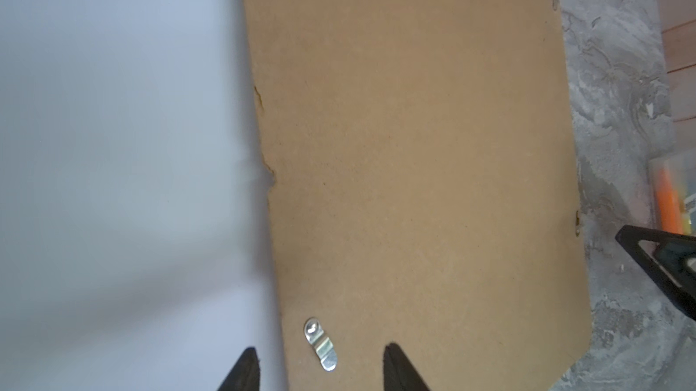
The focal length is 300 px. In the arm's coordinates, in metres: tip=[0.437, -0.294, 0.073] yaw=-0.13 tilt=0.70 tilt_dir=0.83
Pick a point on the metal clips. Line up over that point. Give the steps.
Metal clips: pixel (320, 344)
Going straight down, the gripper lands at: (266, 314)
Gap right in the picture ≈ 0.025 m
Gap up in the picture ≈ -0.014 m
Picture right, in the arm's axes = (cos(yaw), sin(yaw)) = (cos(-0.13), sin(-0.13)) = (0.992, -0.130)
Picture up, in the arm's axes = (-sin(yaw), cos(yaw)) = (0.130, 0.992)
Move = gap right · picture right + gap up · picture up = 0.025 · (0.992, -0.130) + (-0.014) · (0.130, 0.992) = (0.023, -0.017) m
Goal = tip + move = (0.437, -0.294) + (0.023, -0.017) = (0.460, -0.311) m
Length of the move = √(0.023² + (-0.017)²) = 0.029 m
Already lined up (within 0.02 m)? 0.029 ≥ 0.02, so no
